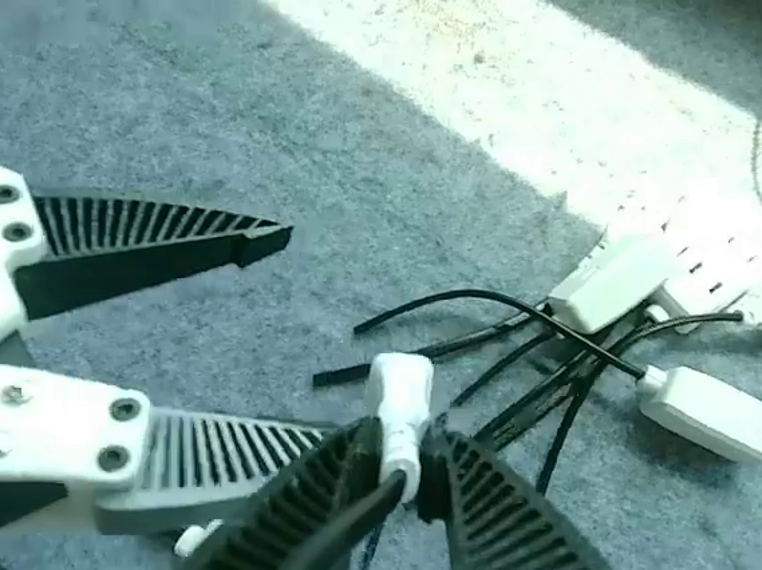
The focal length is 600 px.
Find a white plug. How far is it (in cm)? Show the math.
Location: (694, 404)
Edges: (696, 443), (726, 384)
Span in the image = √((726 - 696)² + (443 - 384)²) = 66 px
Physical span ≈ 2.6 cm
Depth = focal length × physical span / span in the image = 600 × 2.6 / 66 = 23.6 cm
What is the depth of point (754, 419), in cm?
23.0
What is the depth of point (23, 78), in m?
0.307
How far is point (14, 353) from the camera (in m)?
0.121
